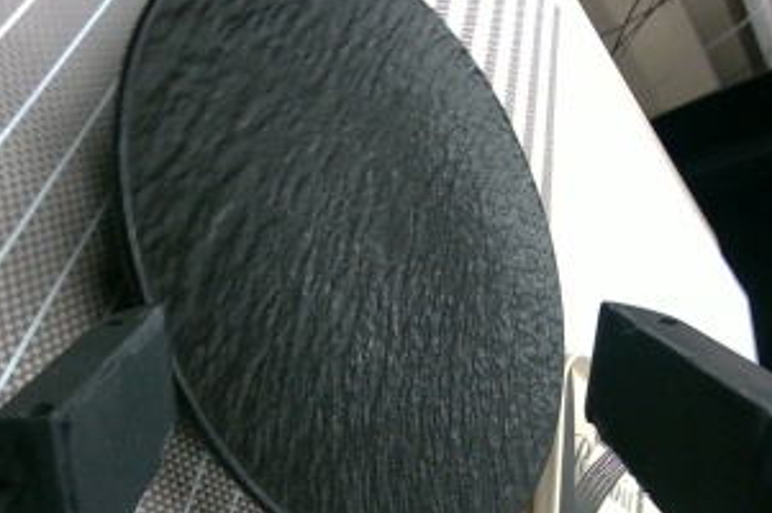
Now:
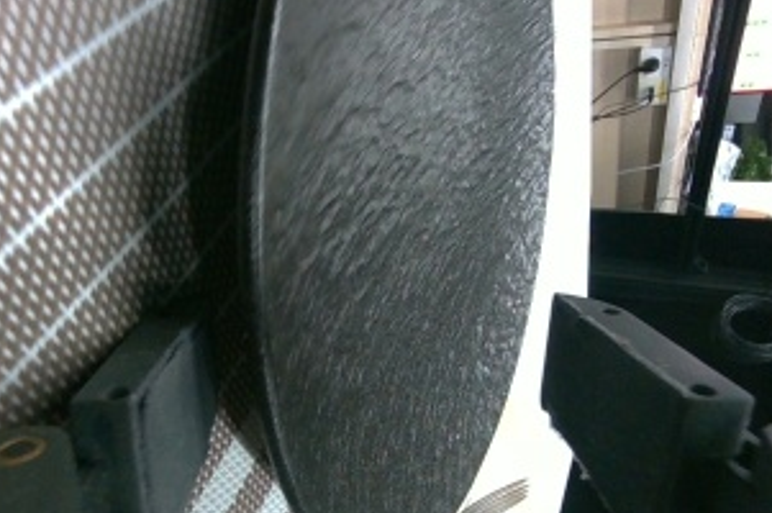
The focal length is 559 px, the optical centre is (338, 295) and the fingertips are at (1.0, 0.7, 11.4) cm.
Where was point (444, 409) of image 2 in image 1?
[490, 403]
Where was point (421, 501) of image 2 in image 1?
[484, 493]
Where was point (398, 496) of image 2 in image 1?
[451, 496]
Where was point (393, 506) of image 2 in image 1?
[446, 507]
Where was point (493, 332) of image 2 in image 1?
[523, 312]
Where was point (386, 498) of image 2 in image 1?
[434, 503]
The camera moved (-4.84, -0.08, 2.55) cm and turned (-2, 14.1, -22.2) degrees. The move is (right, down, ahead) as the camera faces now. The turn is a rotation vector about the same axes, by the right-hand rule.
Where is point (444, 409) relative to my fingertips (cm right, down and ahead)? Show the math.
Same point in image 1: (490, 403)
Lens distortion: small
Corrected for the turn = (490, 403) rotated by (2, -14.1, 22.2) degrees = (305, 403)
Parallax in x = 305 - 444 = -139 px
Pixels from centre = 305 - 338 = -33 px
Depth = (focal length * move right - pixels from centre * move ahead) / parallax = (559 * (-4.84) - (-33) * 2.55) / (-139) = (-2705.56 - (-84.15)) / (-139) = -2621.41 / (-139) = 18.9 cm
Right of the camera = (x - centre x) * depth / focal length = (444 - 338) * 18.9 / 559 = 3.6 cm
Down from the camera = (y - centre y) * depth / focal length = (409 - 295) * 18.9 / 559 = 3.9 cm
Offset = (right, down, depth) - fingertips = (3.6, 3.9, 18.9) - (1.0, 0.7, 11.4) = (2.6, 3.2, 7.5) cm
Between the fingers? no
